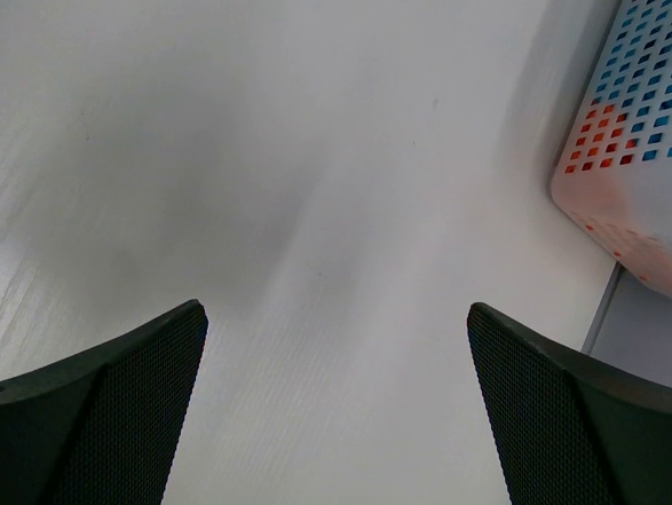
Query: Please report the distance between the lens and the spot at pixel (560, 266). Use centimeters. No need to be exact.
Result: about 34 centimeters
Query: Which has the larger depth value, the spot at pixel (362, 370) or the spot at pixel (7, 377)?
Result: the spot at pixel (362, 370)
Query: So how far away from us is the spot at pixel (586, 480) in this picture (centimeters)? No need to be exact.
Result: about 8 centimeters
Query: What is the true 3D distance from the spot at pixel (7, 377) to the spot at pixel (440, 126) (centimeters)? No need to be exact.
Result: about 24 centimeters
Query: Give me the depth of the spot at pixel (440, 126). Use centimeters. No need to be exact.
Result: about 26 centimeters
